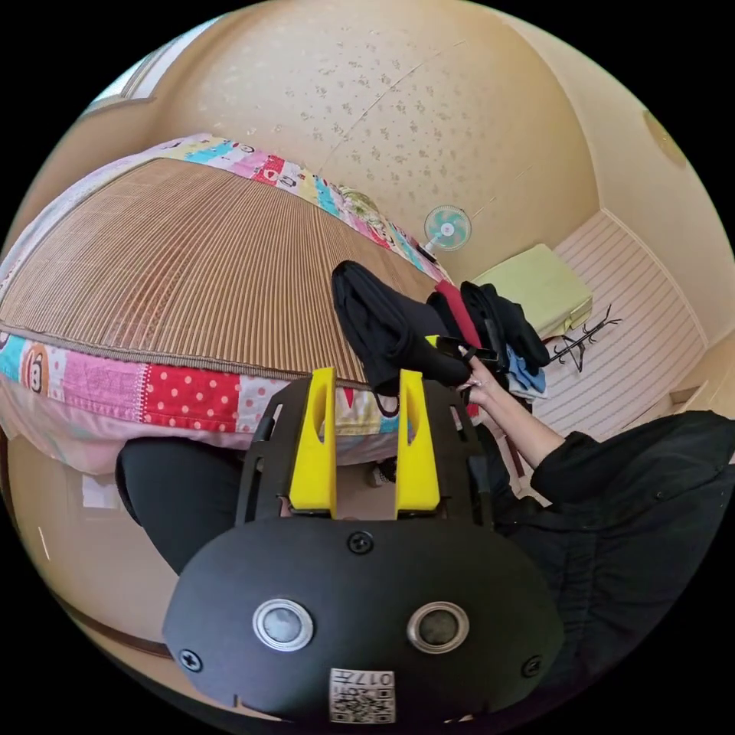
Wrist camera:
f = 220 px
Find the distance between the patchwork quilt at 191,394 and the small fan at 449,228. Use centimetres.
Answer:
roughly 182.9 centimetres
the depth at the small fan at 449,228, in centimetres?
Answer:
Looks like 137.7 centimetres.
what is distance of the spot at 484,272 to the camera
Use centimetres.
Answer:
I'd say 224.0 centimetres.
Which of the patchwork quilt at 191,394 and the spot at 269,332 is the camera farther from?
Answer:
The spot at 269,332 sits farther back.
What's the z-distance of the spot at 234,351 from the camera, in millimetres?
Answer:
Its depth is about 241 millimetres.
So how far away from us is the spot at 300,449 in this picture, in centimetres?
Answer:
It's 7.6 centimetres away.
